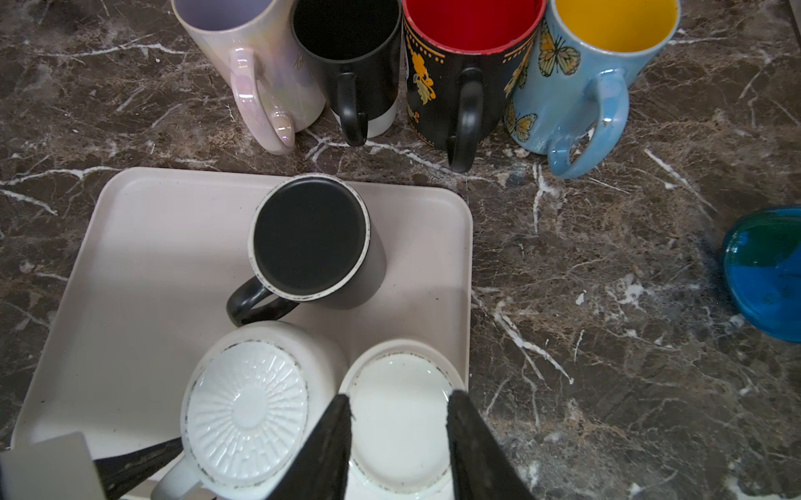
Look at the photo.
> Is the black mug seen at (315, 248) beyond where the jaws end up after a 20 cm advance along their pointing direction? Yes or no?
no
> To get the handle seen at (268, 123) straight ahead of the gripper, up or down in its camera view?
up
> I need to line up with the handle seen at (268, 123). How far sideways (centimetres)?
10.5 left
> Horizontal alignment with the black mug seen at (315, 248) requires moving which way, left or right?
left
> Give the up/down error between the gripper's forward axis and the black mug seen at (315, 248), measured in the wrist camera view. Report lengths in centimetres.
0.7 up
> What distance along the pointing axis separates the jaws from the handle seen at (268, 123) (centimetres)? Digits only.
18.6
